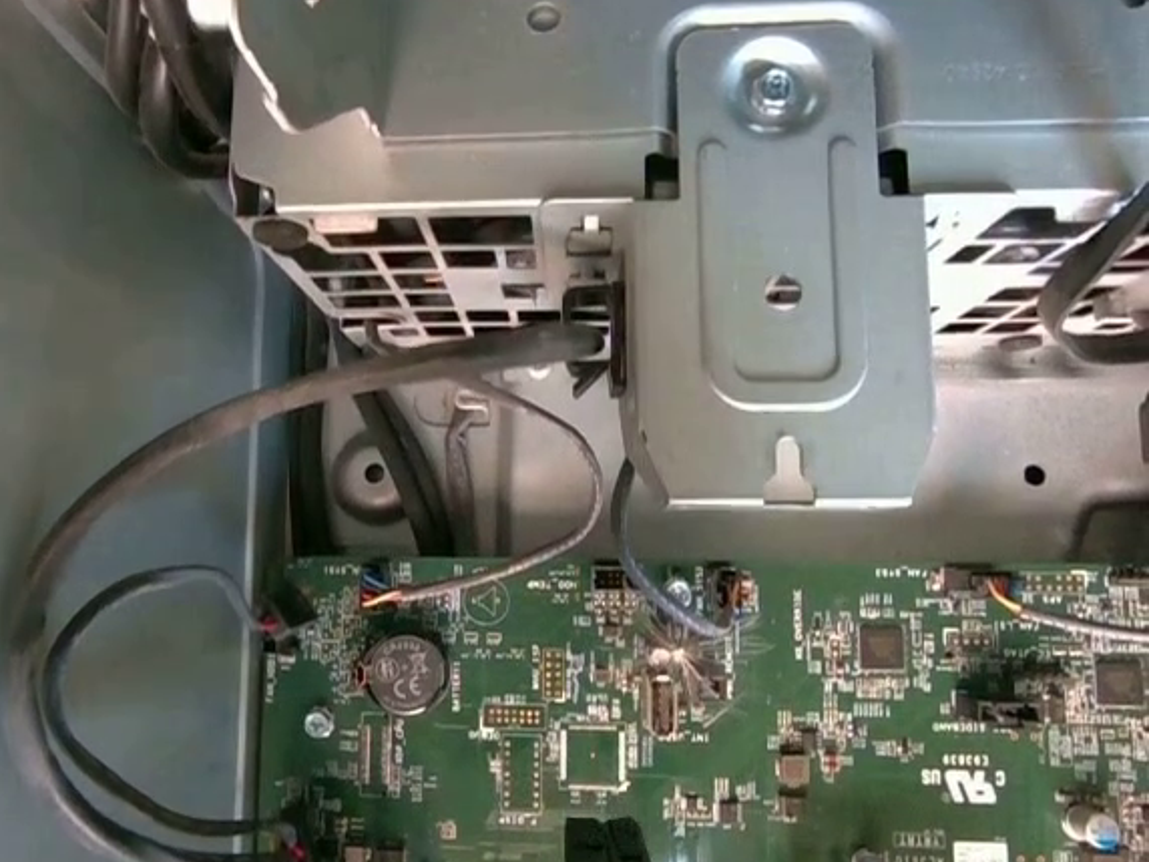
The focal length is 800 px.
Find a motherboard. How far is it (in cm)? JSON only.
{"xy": [904, 762], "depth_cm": 19.9}
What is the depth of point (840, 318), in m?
0.131
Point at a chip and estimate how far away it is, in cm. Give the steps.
Position in the image: (1119, 674)
Edges: (1119, 656), (1119, 706)
Apparent span = 706 − 656 = 50 px
Real span ≈ 1.2 cm
Depth = focal length × real span / apparent span = 800 × 1.2 / 50 = 19.2 cm
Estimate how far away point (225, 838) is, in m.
0.163
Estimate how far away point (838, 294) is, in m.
0.131
